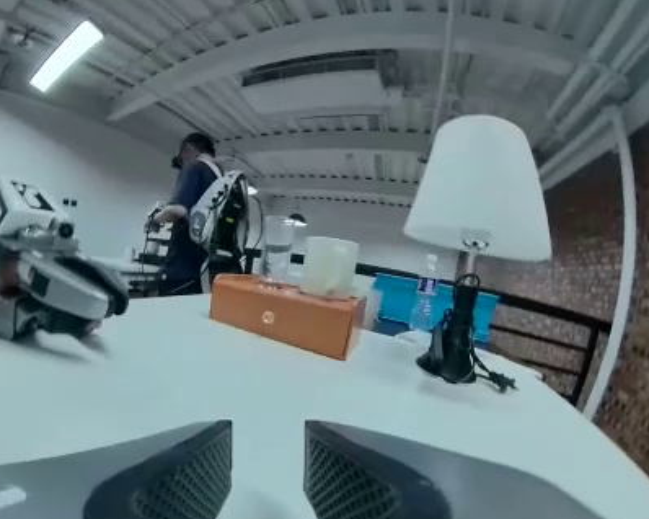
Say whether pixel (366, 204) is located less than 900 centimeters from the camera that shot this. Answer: Yes.
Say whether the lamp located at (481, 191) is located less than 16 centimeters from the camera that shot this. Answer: No.
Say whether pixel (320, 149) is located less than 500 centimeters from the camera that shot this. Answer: Yes.
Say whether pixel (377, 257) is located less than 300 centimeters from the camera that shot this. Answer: No.
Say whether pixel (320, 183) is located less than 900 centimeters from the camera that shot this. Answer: Yes.
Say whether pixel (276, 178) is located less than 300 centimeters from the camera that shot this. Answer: No.
